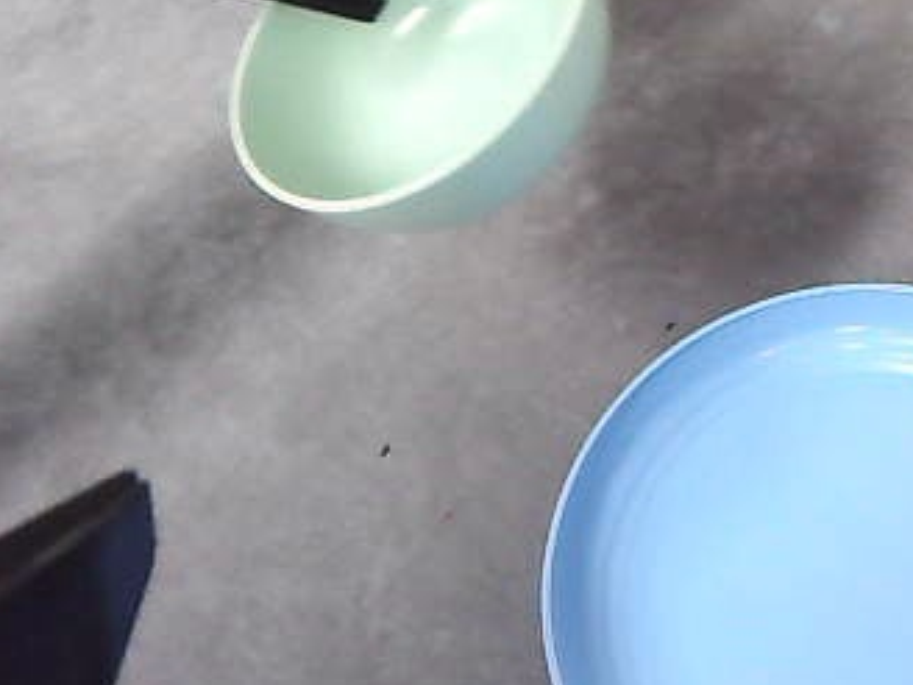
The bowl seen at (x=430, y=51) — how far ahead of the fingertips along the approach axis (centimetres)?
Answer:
36.2 centimetres.
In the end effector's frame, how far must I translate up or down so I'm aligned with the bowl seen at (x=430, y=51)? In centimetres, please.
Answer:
4.5 centimetres down.
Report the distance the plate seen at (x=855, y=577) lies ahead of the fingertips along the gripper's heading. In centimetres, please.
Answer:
22.7 centimetres.
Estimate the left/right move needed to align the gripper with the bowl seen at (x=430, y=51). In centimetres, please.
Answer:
6.9 centimetres left.
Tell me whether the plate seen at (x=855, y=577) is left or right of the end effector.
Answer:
Right.
